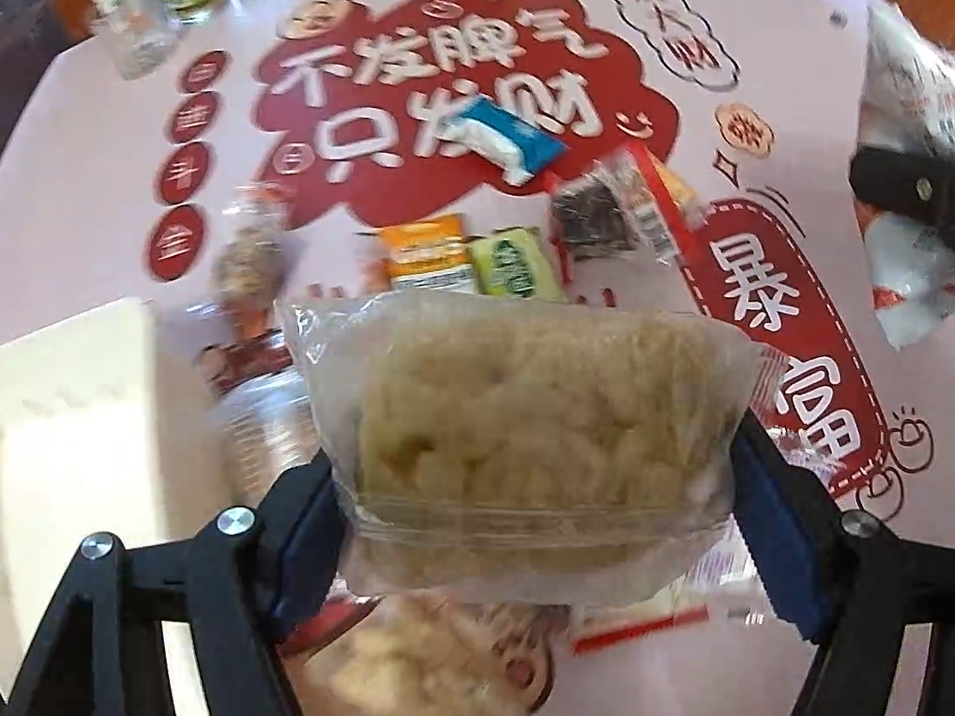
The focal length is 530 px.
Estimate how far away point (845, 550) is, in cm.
6.3
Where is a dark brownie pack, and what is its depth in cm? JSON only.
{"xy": [597, 213], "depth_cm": 31.3}
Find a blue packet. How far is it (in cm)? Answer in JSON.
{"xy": [511, 140], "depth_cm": 33.0}
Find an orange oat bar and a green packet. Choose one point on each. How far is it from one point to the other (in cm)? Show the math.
Orange oat bar: pixel (425, 256), depth ≈ 29.2 cm
Green packet: pixel (515, 260), depth ≈ 29.8 cm
Gap in the image plane ≈ 5.1 cm
Depth gap = 29.8 − 29.2 = 0.6 cm
Distance = √(gap in the image plane² + depth gap²) = √(5.1² + 0.6²) = 5.1 cm
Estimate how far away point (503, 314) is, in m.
0.099
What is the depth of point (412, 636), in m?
0.191
